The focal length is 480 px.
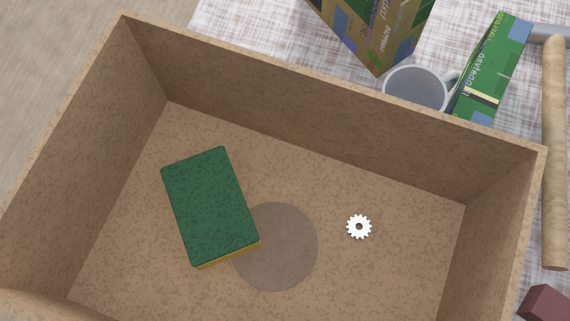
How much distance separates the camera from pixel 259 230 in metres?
0.522

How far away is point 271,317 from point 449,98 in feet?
1.080

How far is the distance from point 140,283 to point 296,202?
0.187m

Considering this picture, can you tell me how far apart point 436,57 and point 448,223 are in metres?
0.210

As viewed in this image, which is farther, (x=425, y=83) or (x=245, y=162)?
(x=245, y=162)

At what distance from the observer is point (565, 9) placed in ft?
2.033

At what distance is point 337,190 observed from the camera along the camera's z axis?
0.540m

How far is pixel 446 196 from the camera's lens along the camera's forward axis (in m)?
0.529

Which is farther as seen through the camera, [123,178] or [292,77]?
[123,178]

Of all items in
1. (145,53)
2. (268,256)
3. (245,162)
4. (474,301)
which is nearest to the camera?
(474,301)

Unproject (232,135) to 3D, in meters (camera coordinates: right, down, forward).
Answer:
(-0.062, -0.029, 0.564)

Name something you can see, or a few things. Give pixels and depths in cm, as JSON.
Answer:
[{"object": "gear", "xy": [361, 223], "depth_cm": 51.6}, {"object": "coaster", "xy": [278, 248], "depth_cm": 51.5}, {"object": "sponge", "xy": [210, 208], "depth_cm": 49.5}, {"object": "box", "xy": [489, 70], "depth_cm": 49.0}]

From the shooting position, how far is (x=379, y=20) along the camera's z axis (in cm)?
50.5

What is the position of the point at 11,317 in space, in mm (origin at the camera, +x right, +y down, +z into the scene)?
(-762, 437, 1338)

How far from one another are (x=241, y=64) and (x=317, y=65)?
0.633 feet

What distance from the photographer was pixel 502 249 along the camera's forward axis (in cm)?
37.7

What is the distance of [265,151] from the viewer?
557 millimetres

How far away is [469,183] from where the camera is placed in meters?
0.476
